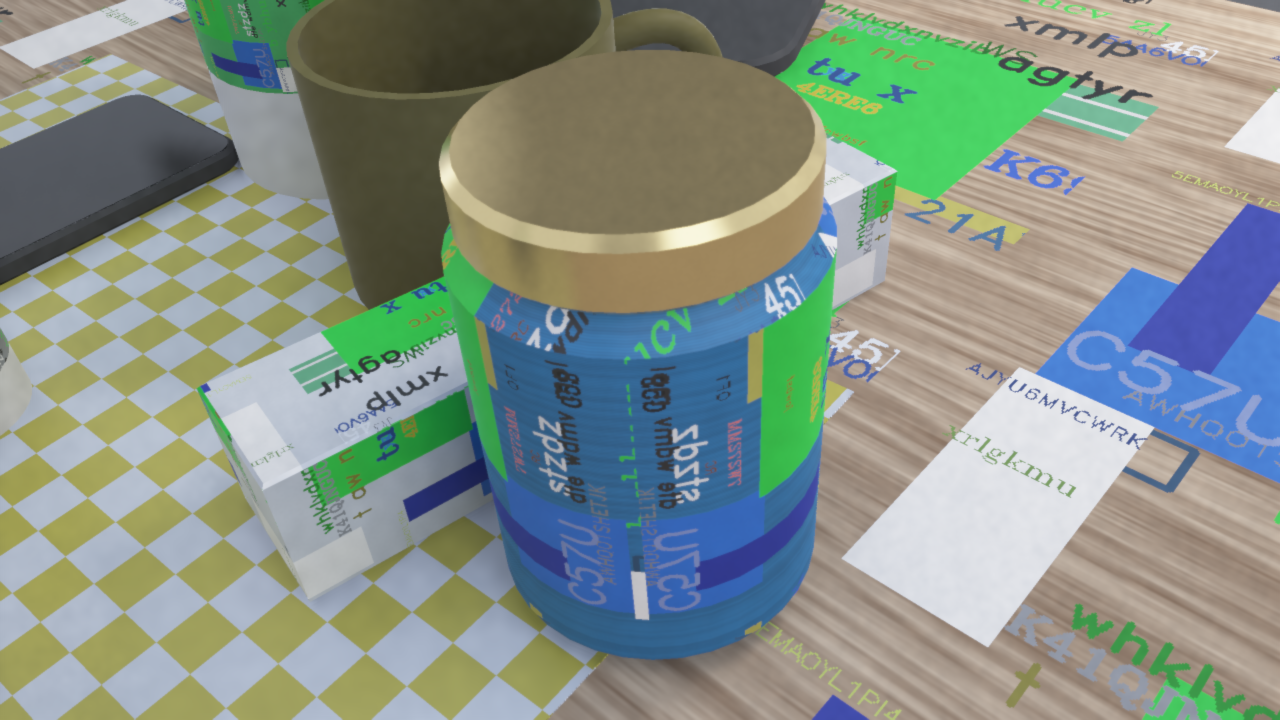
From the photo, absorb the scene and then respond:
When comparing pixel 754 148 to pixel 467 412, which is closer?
pixel 754 148

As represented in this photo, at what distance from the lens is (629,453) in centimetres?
18.0

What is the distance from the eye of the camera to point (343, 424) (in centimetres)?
22.9

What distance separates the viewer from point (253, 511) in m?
0.264

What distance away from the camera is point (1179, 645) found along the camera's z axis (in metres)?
0.222

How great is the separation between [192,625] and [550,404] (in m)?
0.118

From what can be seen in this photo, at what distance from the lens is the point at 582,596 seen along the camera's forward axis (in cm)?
21.1

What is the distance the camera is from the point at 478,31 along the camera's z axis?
337 mm

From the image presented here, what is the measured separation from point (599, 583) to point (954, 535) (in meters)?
0.090

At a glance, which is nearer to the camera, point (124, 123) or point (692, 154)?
point (692, 154)

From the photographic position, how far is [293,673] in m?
0.229

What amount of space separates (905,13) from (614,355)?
34.9 centimetres

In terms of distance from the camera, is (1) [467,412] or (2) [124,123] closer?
(1) [467,412]

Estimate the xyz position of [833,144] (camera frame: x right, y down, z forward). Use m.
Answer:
(0.055, -0.061, 0.305)

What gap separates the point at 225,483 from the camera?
0.893 ft

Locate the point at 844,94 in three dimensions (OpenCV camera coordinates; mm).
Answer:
(78, -101, 408)

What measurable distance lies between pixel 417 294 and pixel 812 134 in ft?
0.401
